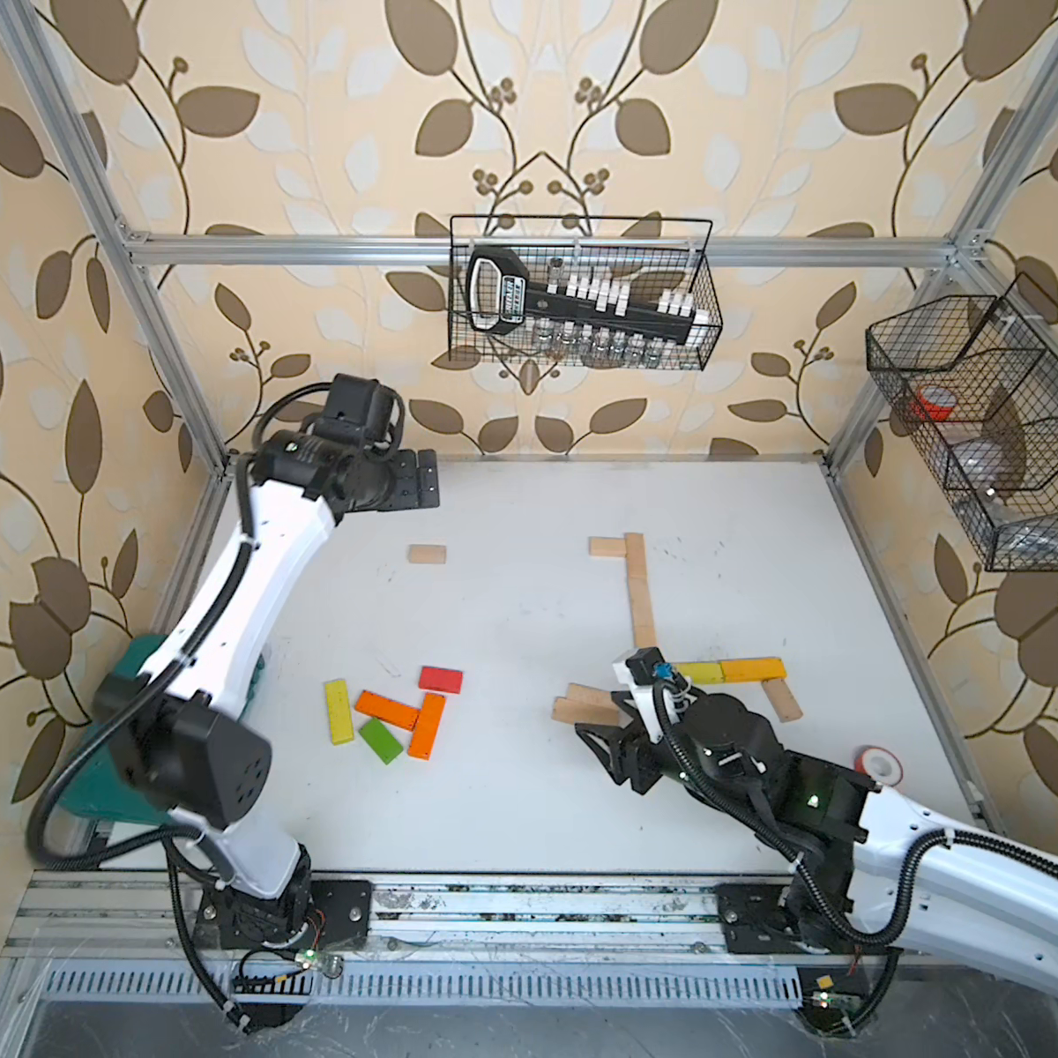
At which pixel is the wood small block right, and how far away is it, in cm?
(600, 547), 108.9 cm
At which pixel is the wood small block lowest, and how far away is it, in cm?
(779, 694), 92.5 cm
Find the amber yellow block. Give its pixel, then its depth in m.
(741, 669), 0.937 m
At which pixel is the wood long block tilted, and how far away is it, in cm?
(637, 566), 107.2 cm
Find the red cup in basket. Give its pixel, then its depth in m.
(935, 402), 0.822 m
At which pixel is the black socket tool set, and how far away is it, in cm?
(501, 295), 87.4 cm
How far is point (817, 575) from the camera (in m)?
1.063
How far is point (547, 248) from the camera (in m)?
0.915
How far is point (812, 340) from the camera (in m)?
1.067
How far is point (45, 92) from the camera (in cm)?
77.2
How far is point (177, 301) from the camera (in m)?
1.013
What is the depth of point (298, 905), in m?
0.668
